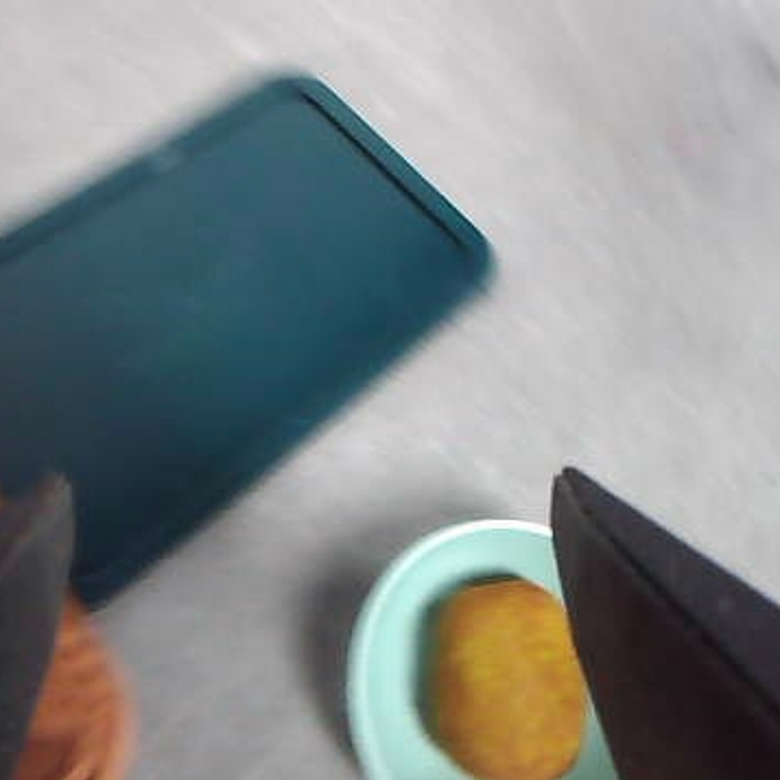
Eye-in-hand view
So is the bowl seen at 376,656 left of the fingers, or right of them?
Right.

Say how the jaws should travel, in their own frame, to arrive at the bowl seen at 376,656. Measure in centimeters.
Right 2.3 centimeters, then down 20.8 centimeters, then forward 20.4 centimeters.

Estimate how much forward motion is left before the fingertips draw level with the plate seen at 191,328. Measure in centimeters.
About 30.2 centimeters.

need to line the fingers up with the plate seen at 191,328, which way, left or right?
Left.

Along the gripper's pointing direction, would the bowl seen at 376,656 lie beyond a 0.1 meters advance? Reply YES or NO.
YES.

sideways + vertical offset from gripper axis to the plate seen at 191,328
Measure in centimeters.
Left 5.7 centimeters, then down 11.2 centimeters.

